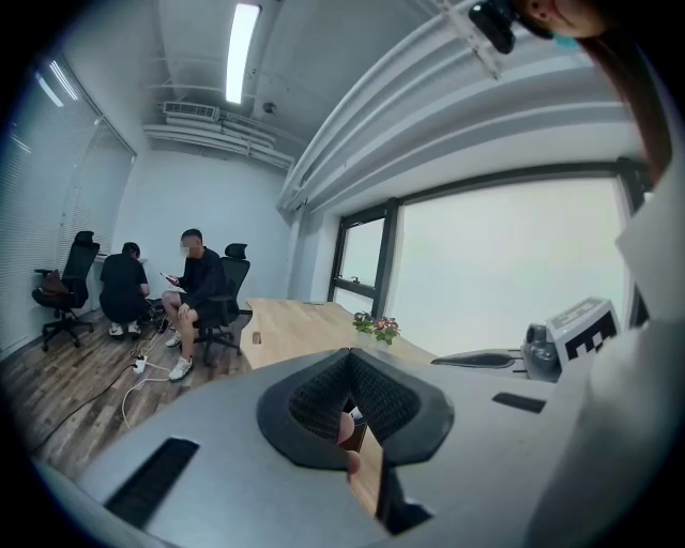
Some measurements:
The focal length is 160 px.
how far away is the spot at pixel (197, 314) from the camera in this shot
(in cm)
Close to 101.2 centimetres.
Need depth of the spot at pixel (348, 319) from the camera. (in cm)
104.4 centimetres, roughly.
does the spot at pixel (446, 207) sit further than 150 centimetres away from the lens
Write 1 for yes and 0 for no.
0
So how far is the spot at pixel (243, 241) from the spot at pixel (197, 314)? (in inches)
Close to 64.0 inches.
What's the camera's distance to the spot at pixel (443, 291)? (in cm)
About 100.2 centimetres from the camera.
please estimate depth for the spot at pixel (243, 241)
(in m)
Around 2.328 metres.
